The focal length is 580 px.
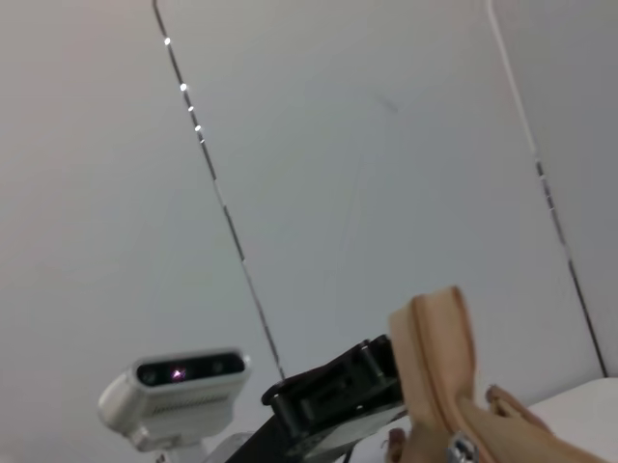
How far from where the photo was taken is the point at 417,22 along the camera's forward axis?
2.454 ft

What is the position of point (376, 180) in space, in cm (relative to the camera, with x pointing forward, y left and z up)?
(75.2, -7.8, 6.7)

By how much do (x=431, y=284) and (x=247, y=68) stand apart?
1.188 ft

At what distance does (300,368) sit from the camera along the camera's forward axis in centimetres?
74.9

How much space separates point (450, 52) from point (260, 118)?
260mm

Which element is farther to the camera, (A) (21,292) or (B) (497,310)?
(B) (497,310)

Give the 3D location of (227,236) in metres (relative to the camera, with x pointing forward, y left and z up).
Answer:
(0.726, 0.109, -0.005)

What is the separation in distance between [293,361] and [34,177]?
1.250 ft

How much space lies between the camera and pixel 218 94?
71.5 cm

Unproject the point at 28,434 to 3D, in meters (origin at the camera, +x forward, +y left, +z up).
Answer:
(0.702, 0.341, -0.240)

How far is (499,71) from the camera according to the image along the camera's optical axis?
2.518 feet

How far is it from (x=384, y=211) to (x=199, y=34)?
0.32m

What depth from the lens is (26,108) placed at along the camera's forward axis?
2.241 feet

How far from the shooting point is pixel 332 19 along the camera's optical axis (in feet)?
2.40

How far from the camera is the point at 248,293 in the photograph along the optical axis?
2.407 feet

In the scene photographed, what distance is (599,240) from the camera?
74.9cm

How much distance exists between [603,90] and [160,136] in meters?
0.52

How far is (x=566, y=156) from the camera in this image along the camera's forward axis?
0.75 meters

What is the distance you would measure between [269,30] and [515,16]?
0.31m
